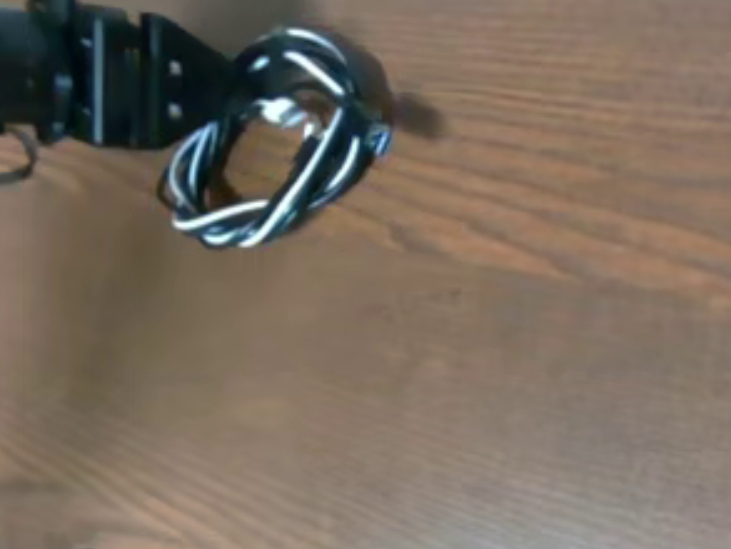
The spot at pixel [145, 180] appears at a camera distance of 0.544 m.
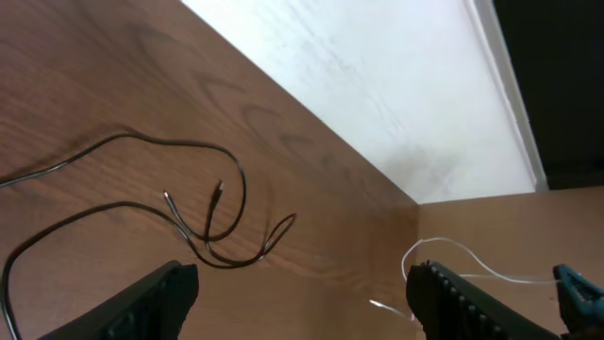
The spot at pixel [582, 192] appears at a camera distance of 0.816 m.
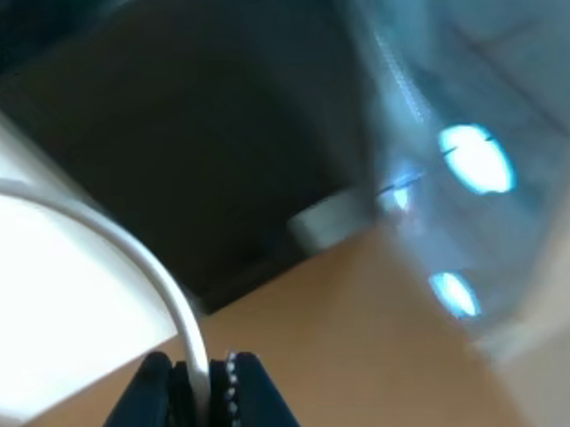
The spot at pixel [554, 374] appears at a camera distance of 3.422 m.
